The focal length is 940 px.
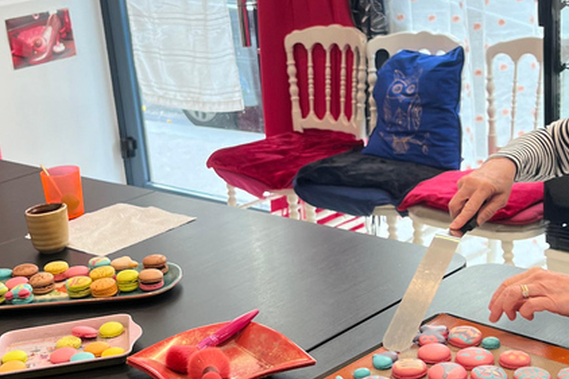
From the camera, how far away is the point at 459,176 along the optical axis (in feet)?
10.7

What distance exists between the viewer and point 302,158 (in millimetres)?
3726

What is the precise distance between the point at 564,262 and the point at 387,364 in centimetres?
198

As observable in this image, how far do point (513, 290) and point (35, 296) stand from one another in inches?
34.4

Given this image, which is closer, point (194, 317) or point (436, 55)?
point (194, 317)

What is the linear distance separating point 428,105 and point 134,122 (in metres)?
2.25

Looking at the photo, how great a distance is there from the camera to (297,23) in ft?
13.4

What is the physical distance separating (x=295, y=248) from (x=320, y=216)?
2.52 metres

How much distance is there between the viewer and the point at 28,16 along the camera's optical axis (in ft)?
15.4

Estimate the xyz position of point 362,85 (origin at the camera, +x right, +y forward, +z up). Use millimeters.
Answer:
(317, 3824, 424)

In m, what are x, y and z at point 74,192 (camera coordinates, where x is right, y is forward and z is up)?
(-0.50, 2.24, -0.01)

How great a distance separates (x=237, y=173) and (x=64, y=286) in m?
2.00

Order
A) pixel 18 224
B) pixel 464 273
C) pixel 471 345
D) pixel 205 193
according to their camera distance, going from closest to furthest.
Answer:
pixel 471 345 < pixel 464 273 < pixel 18 224 < pixel 205 193

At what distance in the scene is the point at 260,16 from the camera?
4126 millimetres

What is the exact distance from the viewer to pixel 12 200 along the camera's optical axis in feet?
8.01

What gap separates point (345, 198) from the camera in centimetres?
338

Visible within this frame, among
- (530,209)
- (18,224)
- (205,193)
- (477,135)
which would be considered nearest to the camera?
(18,224)

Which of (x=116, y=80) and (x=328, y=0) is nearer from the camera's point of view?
(x=328, y=0)

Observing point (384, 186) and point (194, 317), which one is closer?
point (194, 317)

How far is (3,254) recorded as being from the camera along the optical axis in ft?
6.68

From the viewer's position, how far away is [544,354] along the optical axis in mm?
1379

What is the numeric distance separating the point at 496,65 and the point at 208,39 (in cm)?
162

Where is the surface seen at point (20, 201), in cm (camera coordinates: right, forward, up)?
(-68, 242, -3)
